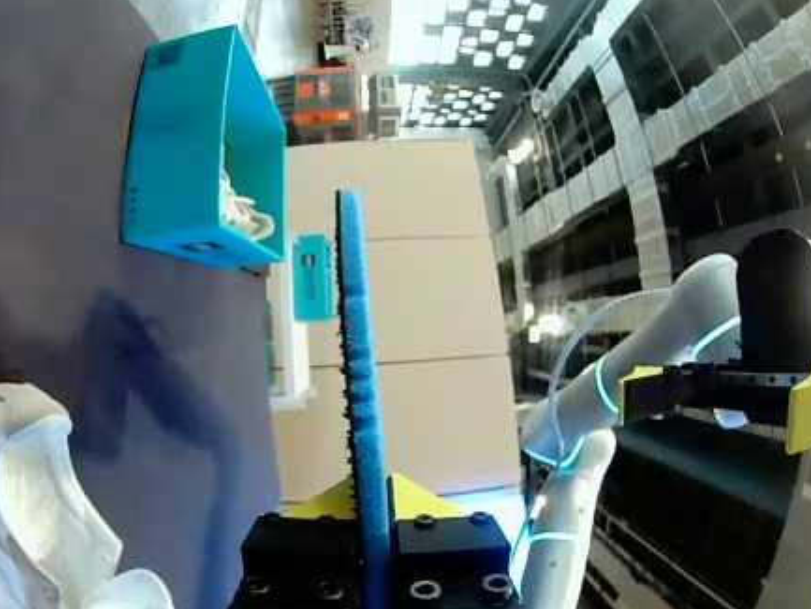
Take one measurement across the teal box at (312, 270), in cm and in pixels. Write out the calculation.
Real size: about 40.6 cm
Opposite edges: (311, 234), (314, 321)
Apparent size = sqrt((314 - 311)^2 + (321 - 234)^2) = 87 px
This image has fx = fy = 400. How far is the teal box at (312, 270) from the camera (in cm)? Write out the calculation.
Distance = focal length * real size / apparent size = 400 * 40.6 / 87 = 186.7 cm
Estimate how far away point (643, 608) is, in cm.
350.8
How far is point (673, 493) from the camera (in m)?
3.653
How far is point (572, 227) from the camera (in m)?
6.198
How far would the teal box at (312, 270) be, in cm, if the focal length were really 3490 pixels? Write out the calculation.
Distance = focal length * real size / apparent size = 3490 * 40.6 / 87 = 1628.7 cm
